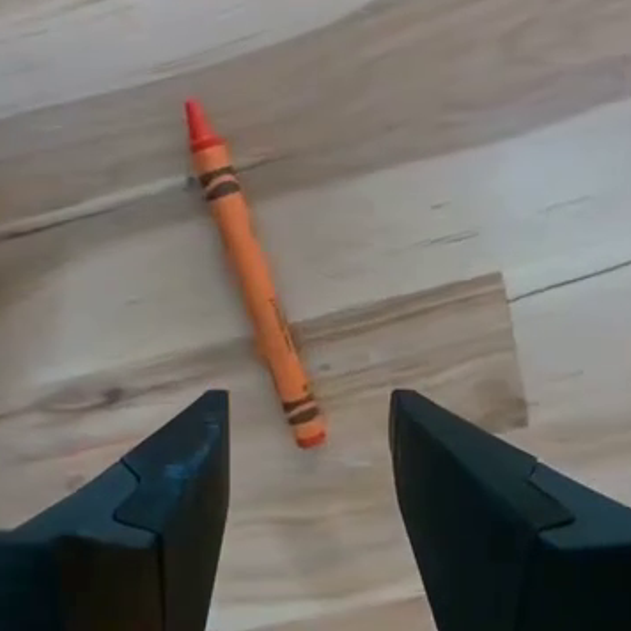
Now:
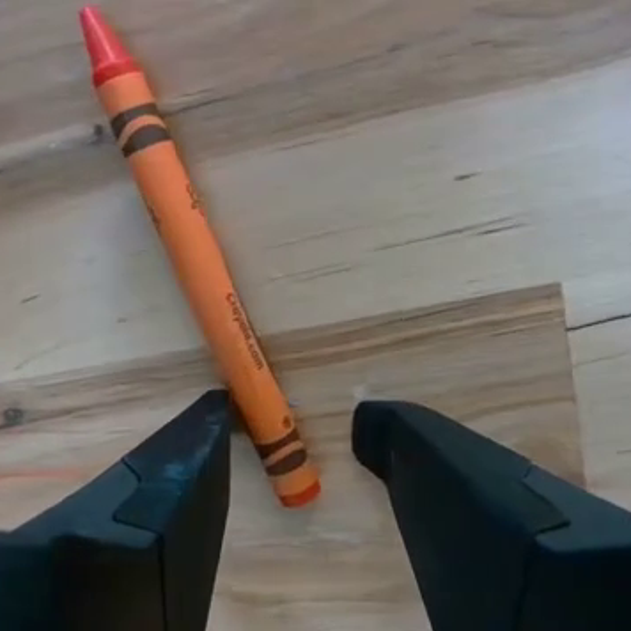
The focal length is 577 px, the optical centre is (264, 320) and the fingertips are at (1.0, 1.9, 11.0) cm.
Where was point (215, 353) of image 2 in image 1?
[261, 340]
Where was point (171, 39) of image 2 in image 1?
[241, 123]
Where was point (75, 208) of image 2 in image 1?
[166, 237]
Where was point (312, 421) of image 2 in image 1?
[327, 382]
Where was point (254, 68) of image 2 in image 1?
[297, 141]
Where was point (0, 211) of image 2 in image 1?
[109, 240]
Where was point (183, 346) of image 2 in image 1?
[240, 334]
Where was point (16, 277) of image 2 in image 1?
[118, 288]
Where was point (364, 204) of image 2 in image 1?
[369, 228]
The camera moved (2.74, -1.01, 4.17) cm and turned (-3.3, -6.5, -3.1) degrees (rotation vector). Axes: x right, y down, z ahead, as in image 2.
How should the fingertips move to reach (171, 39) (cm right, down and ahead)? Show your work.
In image 1: (241, 123)
Lens distortion: small
Corrected for the turn = (241, 123) rotated by (3.3, 6.5, 3.1) degrees = (319, 85)
Shift in x = 319 - 171 = 148 px
Pixels from centre = 319 - 264 = 55 px
Depth = (focal length * move right - pixels from centre * move ahead) / shift = (577 * 2.74 - 55 * 4.17) / 148 = (1580.98 - 229.35) / 148 = 1351.63 / 148 = 9.1 cm
Right of the camera = (x - centre x) * depth / focal length = (171 - 264) * 9.1 / 577 = -1.5 cm
Down from the camera = (y - centre y) * depth / focal length = (39 - 320) * 9.1 / 577 = -4.4 cm
Offset = (right, down, depth) - fingertips = (-1.5, -4.4, 9.1) - (1.0, 1.9, 11.0) = (-2.5, -6.3, -1.9) cm
Between the fingers? no
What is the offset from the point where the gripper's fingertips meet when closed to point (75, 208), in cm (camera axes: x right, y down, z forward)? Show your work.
In image 1: (166, 237)
Lens distortion: small
Corrected for the turn = (166, 237) rotated by (3.3, 6.5, 3.1) degrees = (237, 201)
Shift in x = 237 - 75 = 162 px
Pixels from centre = 237 - 264 = -27 px
Depth = (focal length * move right - pixels from centre * move ahead) / shift = (577 * 2.74 - (-27) * 4.17) / 162 = (1580.98 - (-112.59)) / 162 = 1693.57 / 162 = 10.5 cm
Right of the camera = (x - centre x) * depth / focal length = (75 - 264) * 10.5 / 577 = -3.4 cm
Down from the camera = (y - centre y) * depth / focal length = (208 - 320) * 10.5 / 577 = -2.0 cm
Offset = (right, down, depth) - fingertips = (-3.4, -2.0, 10.5) - (1.0, 1.9, 11.0) = (-4.4, -3.9, -0.5) cm
Between the fingers? no
